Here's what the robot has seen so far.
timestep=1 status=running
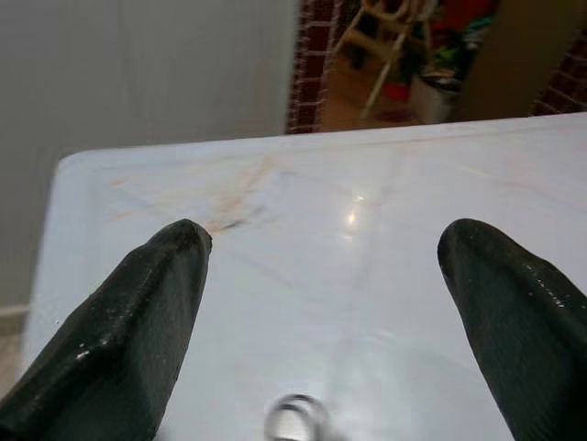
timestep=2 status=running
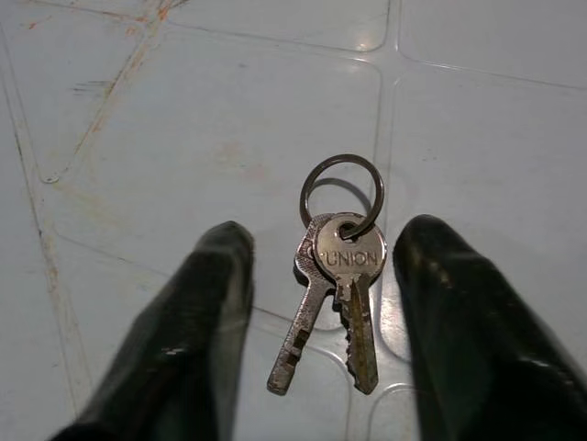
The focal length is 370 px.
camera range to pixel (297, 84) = 0.146 m
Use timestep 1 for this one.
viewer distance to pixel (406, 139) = 0.410 m
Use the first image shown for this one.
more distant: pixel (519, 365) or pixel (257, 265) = pixel (257, 265)
